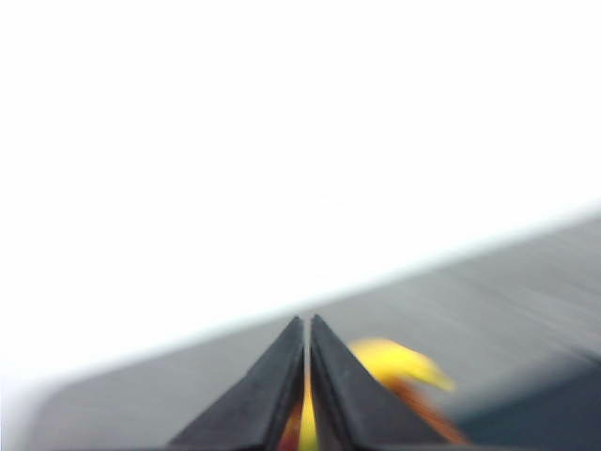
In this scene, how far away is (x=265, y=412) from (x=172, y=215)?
633 mm

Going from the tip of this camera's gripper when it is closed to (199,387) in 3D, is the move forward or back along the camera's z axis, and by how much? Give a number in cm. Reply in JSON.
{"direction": "forward", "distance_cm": 50.5}

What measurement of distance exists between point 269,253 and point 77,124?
35.2cm

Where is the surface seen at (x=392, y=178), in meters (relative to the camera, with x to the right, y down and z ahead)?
(0.158, -0.089, 0.789)

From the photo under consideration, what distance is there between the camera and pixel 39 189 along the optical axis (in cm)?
59.9

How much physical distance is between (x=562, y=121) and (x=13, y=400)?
1.100 m

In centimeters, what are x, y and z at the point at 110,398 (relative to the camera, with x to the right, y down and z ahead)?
(-29.1, 25.5, 63.3)

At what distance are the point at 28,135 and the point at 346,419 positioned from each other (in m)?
0.652

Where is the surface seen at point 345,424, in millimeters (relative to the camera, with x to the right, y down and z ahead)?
(6, 34, 73)

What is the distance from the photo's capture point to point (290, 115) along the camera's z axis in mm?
686

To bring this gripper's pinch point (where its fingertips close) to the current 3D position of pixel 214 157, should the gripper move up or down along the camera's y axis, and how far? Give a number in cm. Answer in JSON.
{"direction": "up", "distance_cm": 13.7}

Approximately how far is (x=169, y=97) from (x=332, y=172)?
0.950 feet

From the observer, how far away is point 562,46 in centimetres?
81.0

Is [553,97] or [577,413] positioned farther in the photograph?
[553,97]

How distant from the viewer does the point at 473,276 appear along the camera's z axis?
2.645 feet

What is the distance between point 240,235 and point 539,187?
25.04 inches

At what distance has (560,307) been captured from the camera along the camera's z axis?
0.682 meters

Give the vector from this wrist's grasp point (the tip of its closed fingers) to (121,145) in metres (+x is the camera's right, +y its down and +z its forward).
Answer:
(-0.270, -0.147, 0.496)

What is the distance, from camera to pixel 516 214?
2.986 feet

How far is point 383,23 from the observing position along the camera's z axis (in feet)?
2.238

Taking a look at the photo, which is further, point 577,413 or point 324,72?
point 324,72

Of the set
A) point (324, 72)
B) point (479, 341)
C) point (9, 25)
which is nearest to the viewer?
point (9, 25)

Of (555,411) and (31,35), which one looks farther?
(31,35)

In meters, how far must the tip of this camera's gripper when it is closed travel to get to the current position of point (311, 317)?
0.648

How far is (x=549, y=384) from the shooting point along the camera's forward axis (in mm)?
545

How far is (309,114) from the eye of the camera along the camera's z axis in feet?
2.278

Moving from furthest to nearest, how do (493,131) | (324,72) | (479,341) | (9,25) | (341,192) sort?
(493,131), (341,192), (324,72), (479,341), (9,25)
